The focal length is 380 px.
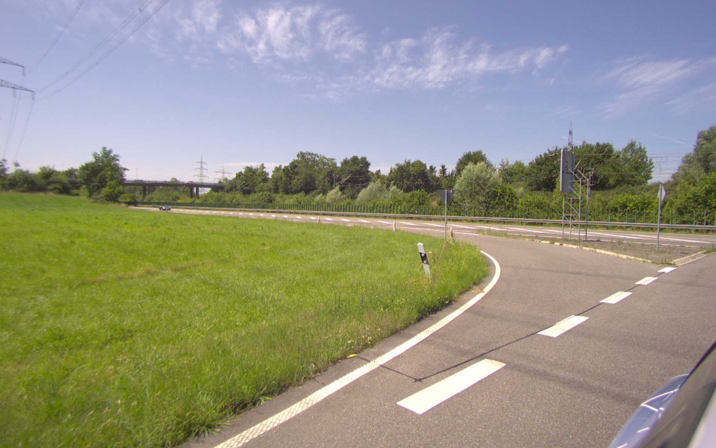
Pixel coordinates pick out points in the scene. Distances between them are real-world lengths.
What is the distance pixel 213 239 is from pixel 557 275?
57.0ft

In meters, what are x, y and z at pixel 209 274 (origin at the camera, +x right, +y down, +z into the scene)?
(-4.17, 1.37, 10.50)

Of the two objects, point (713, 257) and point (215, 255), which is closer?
point (215, 255)

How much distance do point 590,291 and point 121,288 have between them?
10.3 m

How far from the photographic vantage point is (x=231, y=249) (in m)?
16.6

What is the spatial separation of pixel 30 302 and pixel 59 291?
1.01m

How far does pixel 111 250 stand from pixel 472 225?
34.1 meters

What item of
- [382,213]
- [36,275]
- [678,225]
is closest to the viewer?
[36,275]

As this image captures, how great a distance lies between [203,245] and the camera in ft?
59.2

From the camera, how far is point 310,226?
125 ft

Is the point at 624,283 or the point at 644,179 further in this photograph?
the point at 644,179

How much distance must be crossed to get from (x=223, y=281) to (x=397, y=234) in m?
17.9

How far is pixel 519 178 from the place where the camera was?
79647 mm

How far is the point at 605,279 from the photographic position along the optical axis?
9777 millimetres

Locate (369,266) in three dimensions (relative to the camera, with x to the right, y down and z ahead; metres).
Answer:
(0.37, 1.29, 12.02)

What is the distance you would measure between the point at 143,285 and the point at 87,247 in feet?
28.2

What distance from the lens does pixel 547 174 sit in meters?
68.8

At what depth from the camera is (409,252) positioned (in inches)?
641

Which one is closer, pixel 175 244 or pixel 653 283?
pixel 653 283

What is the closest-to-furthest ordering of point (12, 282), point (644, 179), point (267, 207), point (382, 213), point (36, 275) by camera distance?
point (12, 282)
point (36, 275)
point (382, 213)
point (644, 179)
point (267, 207)

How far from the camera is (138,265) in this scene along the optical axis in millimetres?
11508

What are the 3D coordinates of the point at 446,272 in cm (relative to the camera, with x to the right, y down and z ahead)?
(197, 103, 846)

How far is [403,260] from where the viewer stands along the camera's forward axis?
14089mm
